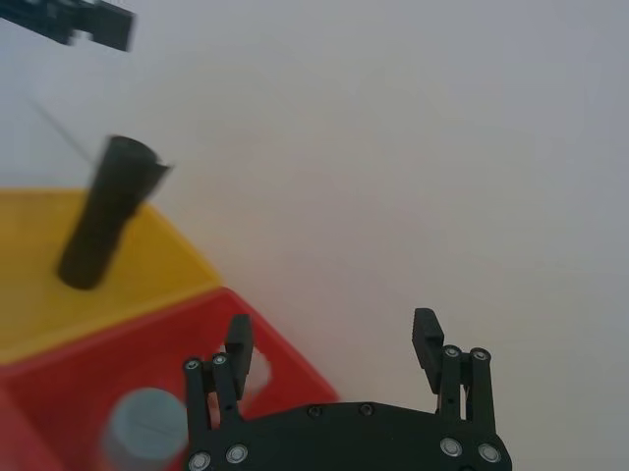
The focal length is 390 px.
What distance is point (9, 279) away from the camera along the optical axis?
35.9 centimetres

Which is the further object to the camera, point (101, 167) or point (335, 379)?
point (335, 379)

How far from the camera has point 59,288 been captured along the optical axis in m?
0.38

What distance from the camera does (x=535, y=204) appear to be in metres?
0.38

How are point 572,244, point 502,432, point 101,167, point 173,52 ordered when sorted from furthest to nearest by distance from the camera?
point 173,52
point 502,432
point 572,244
point 101,167

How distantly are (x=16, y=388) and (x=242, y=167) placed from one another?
13.18 inches

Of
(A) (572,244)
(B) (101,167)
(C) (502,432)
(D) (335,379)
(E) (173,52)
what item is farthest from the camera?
(E) (173,52)

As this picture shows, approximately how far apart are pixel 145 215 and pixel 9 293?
0.16 metres

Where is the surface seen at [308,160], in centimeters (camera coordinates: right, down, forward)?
(-0.8, -9.0, 46.9)

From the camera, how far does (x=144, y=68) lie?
1.803 feet

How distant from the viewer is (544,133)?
374 mm

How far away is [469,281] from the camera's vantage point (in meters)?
0.41

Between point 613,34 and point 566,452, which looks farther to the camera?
point 566,452

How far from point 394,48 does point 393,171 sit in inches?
5.20

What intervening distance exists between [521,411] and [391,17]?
17.56 inches

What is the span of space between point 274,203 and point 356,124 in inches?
5.52

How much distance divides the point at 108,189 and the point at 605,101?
1.511 feet

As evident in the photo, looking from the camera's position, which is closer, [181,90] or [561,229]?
[561,229]

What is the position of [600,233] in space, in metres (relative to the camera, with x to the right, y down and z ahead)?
(0.272, -0.002, 0.366)

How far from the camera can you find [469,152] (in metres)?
0.40

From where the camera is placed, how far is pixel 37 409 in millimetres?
273

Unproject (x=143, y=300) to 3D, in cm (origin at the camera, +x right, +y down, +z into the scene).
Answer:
(-19.4, 7.5, 43.8)

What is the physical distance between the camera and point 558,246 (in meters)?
0.38
